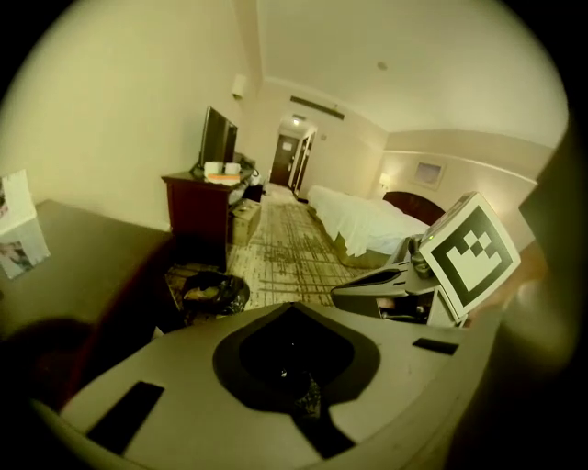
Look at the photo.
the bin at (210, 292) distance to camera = 31in.
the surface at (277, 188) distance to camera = 173in.
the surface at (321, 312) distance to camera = 3in.
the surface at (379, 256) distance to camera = 59in.
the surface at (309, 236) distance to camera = 79in.
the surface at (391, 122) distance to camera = 108in.
